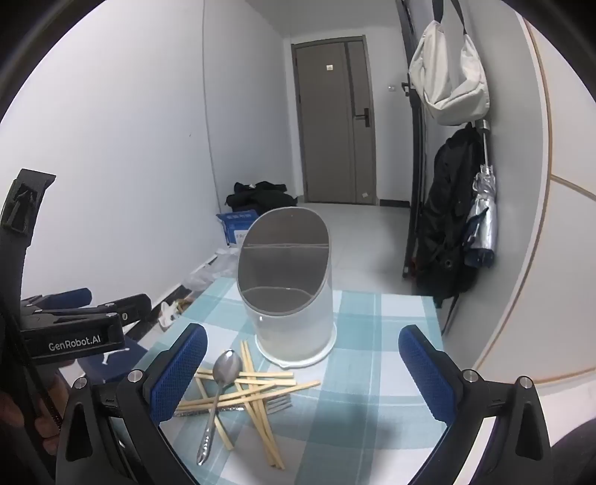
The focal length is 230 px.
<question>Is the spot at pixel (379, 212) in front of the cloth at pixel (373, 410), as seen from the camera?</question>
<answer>no</answer>
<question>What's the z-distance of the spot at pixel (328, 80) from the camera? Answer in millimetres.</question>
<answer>Its depth is about 1929 mm.</answer>
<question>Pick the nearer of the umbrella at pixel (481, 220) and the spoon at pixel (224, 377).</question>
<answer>The spoon, it seems.</answer>
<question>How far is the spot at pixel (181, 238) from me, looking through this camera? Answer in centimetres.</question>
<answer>About 110.4 cm from the camera.</answer>
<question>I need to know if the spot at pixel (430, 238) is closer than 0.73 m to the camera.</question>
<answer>yes</answer>
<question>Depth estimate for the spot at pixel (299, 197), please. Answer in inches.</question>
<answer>Its depth is about 105.5 in.</answer>
